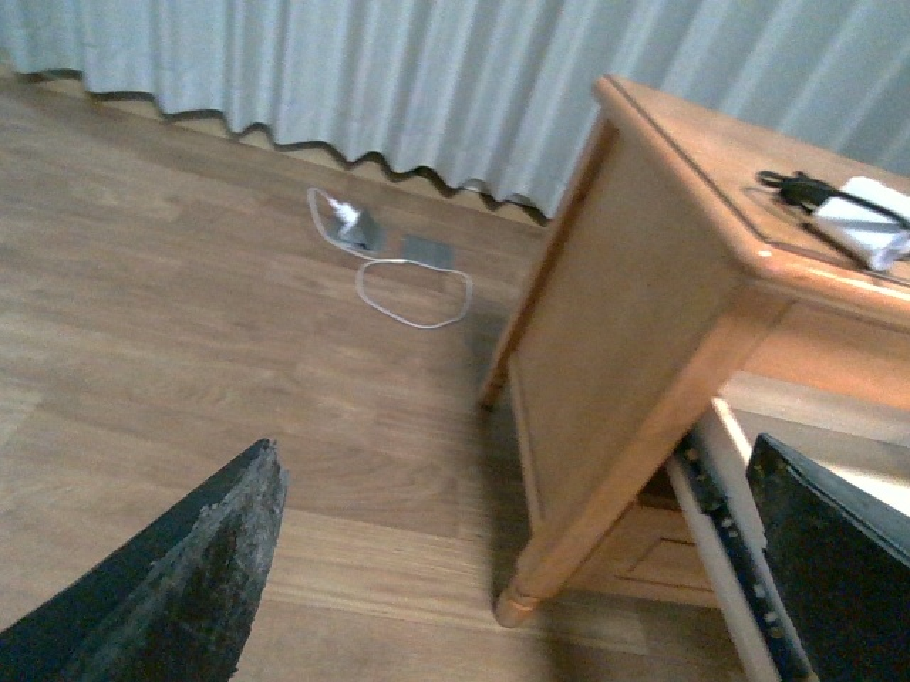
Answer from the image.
left or right the charger at pixel (853, 219) = right
fingertip plane to the charger at pixel (853, 219) = 25 cm
